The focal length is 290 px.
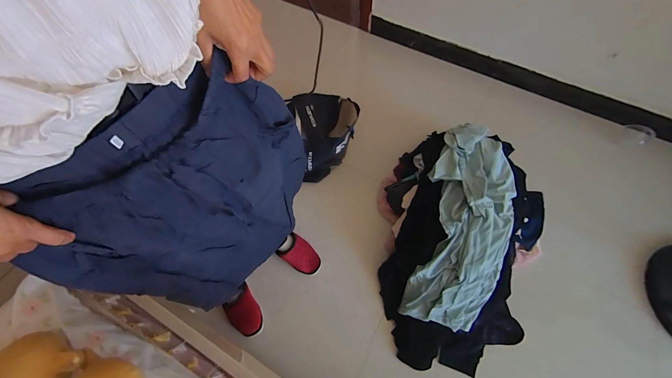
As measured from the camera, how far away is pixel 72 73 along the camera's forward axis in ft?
0.59

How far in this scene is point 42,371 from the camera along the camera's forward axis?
0.42 meters

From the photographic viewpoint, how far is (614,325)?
114.4 cm

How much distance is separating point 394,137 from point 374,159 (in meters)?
0.18

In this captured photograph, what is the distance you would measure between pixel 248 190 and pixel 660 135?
173.6 centimetres

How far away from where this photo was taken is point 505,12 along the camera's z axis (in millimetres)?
1125

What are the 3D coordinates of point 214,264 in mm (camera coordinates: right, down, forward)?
(-287, 179, 692)

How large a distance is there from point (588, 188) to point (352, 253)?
107.8 centimetres

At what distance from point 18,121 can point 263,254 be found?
0.74 metres

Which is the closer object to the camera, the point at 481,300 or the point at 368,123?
the point at 481,300

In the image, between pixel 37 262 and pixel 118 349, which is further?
pixel 118 349

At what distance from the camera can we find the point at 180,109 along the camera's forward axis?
368 mm

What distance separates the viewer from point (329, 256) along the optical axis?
1.08m

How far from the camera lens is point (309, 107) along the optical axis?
4.224ft

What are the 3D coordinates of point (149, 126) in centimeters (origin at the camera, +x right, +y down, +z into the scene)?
(-21.9, -7.3, 34.5)

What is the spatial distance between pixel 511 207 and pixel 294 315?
76.9cm

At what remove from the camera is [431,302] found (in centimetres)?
94.7

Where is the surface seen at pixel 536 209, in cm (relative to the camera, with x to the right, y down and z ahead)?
(68.3, 7.1, 99.8)

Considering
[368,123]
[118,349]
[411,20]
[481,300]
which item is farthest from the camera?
[368,123]

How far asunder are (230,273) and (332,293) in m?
0.40

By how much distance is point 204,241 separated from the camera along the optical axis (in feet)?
1.96

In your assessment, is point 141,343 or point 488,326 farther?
point 488,326

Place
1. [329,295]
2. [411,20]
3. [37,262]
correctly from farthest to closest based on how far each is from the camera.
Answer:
[411,20] → [329,295] → [37,262]
